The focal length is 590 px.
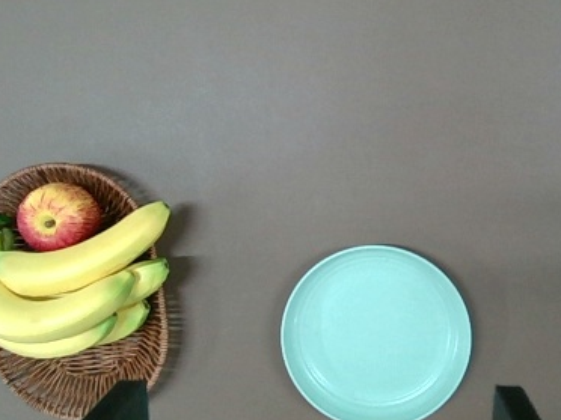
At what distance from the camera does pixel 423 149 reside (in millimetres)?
598

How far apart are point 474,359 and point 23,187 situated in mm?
514

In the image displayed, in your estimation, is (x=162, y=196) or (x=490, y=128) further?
(x=162, y=196)

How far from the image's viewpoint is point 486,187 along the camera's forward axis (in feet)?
1.93

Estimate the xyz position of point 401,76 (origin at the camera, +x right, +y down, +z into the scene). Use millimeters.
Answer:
(126, -140, 594)

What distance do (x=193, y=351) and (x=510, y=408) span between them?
0.57 meters

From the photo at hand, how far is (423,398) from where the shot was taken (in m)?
0.61

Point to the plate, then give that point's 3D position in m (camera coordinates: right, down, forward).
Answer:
(376, 336), at (0.103, 0.136, 0.623)

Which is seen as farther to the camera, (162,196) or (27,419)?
(27,419)

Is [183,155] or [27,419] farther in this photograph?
[27,419]

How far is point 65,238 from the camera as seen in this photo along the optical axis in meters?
0.61

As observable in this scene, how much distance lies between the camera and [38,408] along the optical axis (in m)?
0.68

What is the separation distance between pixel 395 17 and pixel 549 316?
13.98 inches

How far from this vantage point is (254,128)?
2.064 ft

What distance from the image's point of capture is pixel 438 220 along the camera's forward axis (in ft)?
1.98

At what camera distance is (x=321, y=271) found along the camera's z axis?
0.62 meters

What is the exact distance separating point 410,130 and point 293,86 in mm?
132

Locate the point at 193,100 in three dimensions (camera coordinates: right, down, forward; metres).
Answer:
(-0.091, -0.118, 0.638)
